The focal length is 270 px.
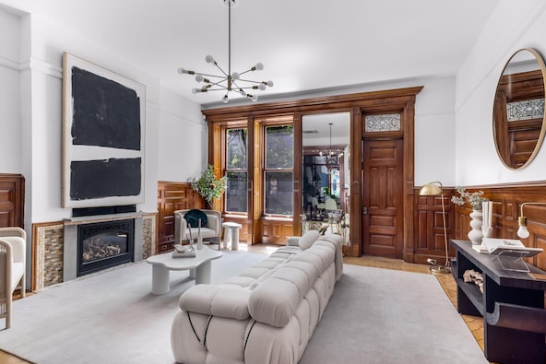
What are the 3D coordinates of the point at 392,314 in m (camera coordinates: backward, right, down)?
(-2.71, 1.21, 1.35)

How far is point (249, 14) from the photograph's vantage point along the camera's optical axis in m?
3.11

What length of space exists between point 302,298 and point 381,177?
3.75 metres

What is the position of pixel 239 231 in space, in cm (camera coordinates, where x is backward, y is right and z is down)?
(-626, -77, 115)

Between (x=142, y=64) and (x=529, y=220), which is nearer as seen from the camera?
(x=529, y=220)

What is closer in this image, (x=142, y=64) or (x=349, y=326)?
(x=349, y=326)

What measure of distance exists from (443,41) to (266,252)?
445cm

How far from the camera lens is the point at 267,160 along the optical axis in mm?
6225

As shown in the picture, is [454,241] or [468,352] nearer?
[468,352]

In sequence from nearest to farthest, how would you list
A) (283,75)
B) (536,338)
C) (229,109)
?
(536,338)
(283,75)
(229,109)

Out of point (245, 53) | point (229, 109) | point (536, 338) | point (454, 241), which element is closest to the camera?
point (536, 338)

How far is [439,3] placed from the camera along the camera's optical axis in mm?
2832

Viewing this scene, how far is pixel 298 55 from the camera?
4.07 m

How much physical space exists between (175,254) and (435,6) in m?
4.08

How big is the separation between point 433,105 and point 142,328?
5.30 m

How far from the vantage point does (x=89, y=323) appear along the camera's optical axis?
8.33ft

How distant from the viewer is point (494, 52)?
287 centimetres

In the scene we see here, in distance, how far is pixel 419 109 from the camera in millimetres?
4799

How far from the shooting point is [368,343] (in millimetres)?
2198

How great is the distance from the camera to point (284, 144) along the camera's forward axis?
6013 millimetres

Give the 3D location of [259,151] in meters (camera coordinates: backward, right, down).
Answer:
(-6.20, -0.30, -0.69)

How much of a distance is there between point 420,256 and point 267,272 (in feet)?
10.8

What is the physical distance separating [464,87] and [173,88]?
16.9ft
